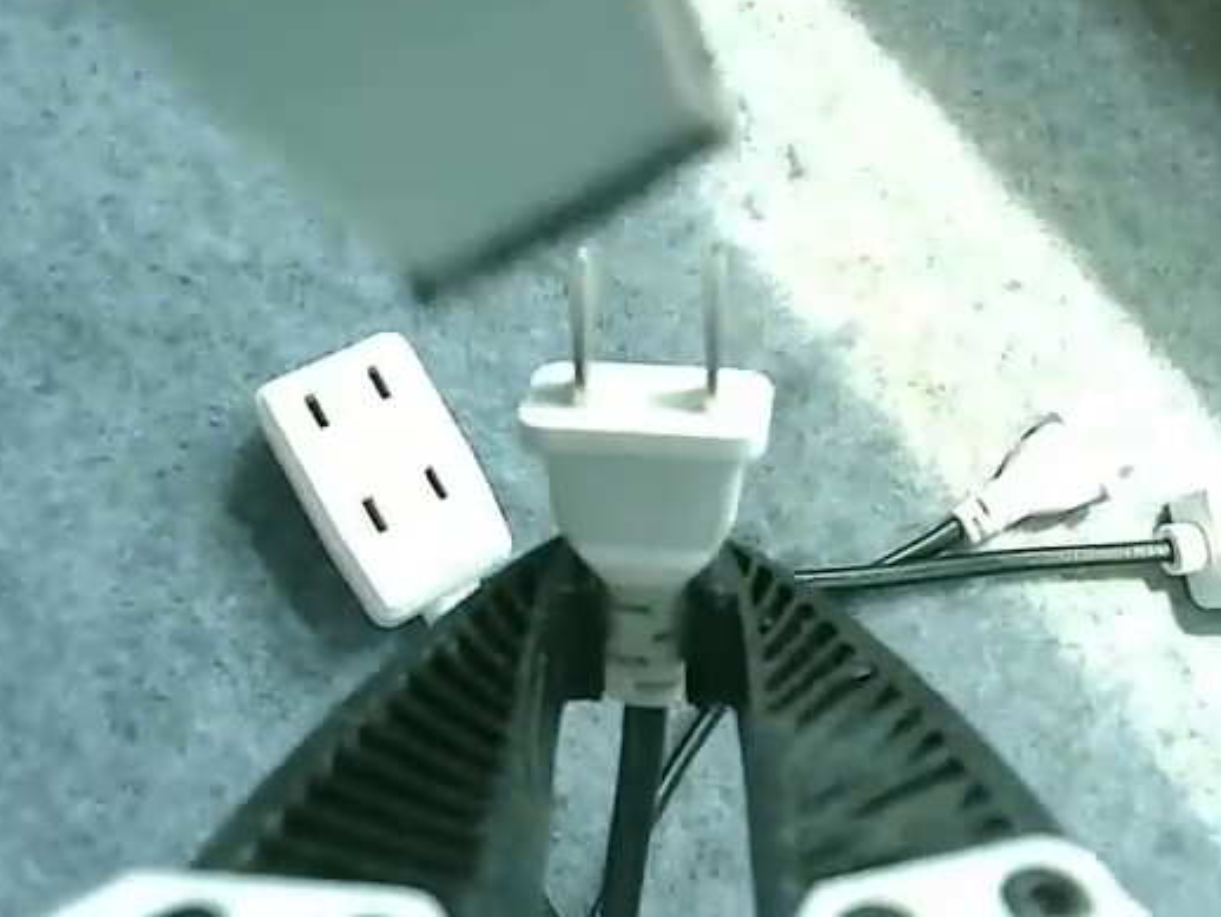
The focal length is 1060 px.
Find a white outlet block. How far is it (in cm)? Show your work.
Location: (383, 475)
Endpoints: (311, 522), (463, 438)
Span in pixels = sqrt((463 - 311)^2 + (522 - 438)^2) = 174 px
Real span ≈ 3.0 cm
Distance = focal length * real span / span in pixels = 1060 * 3.0 / 174 = 18.3 cm
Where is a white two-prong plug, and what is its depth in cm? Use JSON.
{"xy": [644, 446], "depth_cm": 9.5}
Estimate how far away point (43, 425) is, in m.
0.194
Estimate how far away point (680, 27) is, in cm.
26.6
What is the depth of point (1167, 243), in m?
0.290
